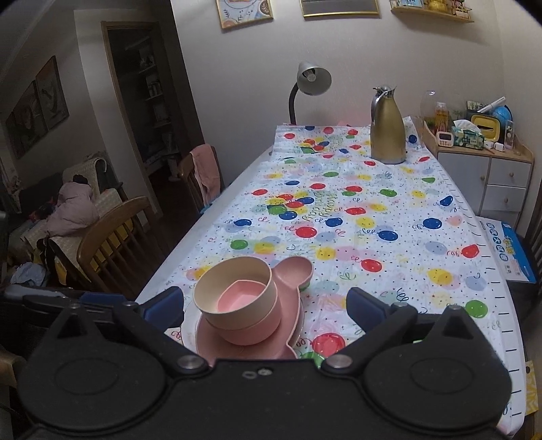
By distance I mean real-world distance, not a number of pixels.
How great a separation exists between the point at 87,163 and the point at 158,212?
3.072 ft

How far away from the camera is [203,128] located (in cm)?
147.7

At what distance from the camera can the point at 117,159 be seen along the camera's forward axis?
6.341 feet

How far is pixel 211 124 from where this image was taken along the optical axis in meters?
1.443

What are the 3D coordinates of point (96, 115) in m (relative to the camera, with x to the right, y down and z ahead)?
(-1.442, -0.974, 1.630)

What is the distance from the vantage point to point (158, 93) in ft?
9.279

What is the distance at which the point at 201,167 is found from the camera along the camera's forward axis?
140.3 cm

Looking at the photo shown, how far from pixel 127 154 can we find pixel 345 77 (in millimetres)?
1951

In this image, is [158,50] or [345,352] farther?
[158,50]

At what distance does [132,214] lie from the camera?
0.985m

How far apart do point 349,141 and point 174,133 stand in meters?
2.599

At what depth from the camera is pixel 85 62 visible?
1.368 m

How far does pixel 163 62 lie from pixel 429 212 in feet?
10.060

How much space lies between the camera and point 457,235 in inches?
18.35

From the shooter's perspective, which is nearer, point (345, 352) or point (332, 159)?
point (345, 352)

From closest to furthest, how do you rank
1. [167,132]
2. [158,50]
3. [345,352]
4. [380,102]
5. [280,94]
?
[345,352] < [380,102] < [280,94] < [158,50] < [167,132]

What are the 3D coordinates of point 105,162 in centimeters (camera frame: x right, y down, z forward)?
(-138.4, -58.9, 181.3)

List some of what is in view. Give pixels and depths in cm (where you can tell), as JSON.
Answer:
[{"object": "cluttered cabinet", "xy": [480, 169]}, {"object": "cream bowl", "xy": [216, 301], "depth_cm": 36.4}]
